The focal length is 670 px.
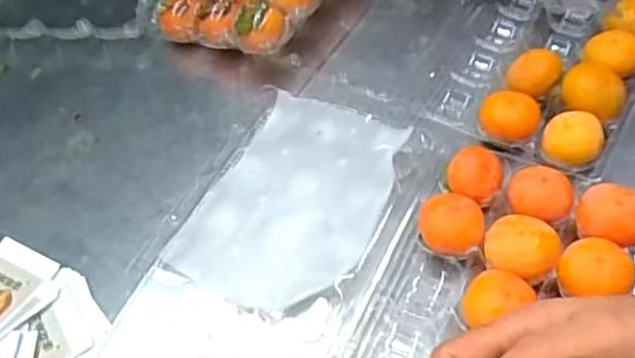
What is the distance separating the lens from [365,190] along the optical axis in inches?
21.82

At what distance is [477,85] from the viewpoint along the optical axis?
611 mm

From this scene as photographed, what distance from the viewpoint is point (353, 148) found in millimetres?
577

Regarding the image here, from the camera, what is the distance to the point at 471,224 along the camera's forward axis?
485 mm

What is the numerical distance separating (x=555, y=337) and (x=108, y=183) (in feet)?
1.453

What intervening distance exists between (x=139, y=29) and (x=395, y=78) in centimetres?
27.8

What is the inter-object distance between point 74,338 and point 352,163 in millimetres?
260

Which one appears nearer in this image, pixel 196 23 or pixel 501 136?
pixel 501 136

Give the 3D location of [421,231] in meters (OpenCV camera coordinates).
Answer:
(0.078, 0.039, 0.499)

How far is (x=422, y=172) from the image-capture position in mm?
556

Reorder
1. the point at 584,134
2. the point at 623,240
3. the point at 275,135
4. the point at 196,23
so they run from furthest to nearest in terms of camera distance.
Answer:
the point at 196,23 > the point at 275,135 > the point at 584,134 > the point at 623,240

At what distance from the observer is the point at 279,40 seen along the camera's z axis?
2.041 ft

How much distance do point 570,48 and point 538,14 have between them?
54mm

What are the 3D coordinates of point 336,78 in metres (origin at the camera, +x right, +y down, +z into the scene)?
(0.018, -0.095, 0.632)

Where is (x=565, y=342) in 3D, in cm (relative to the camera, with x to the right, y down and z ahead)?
(9.6, 6.3, 25.4)

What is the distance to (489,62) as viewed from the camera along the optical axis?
24.68 inches

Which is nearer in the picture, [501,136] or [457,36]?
[501,136]

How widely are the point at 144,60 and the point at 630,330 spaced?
566 mm

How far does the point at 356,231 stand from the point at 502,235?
0.118 meters

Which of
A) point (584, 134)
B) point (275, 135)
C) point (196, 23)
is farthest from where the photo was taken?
point (196, 23)

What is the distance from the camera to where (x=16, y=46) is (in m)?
0.717

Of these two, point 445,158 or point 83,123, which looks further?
point 83,123

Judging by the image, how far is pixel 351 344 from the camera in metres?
0.474
